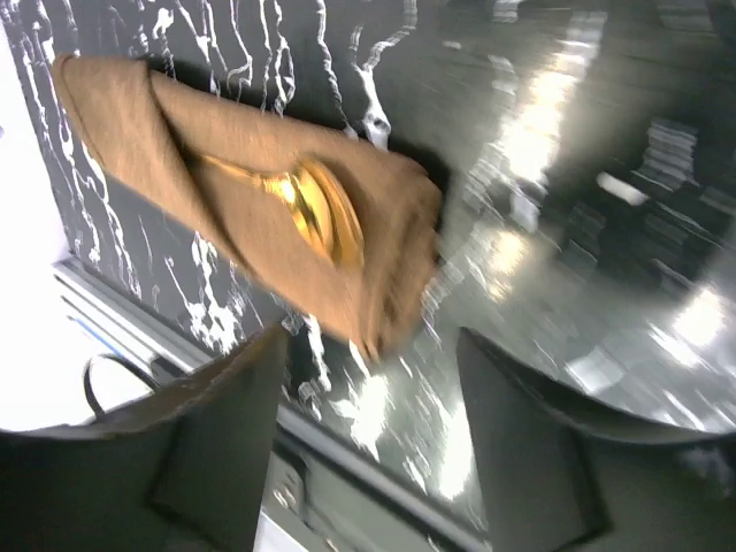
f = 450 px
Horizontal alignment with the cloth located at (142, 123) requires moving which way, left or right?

left

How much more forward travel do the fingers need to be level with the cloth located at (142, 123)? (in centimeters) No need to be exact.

approximately 14 cm

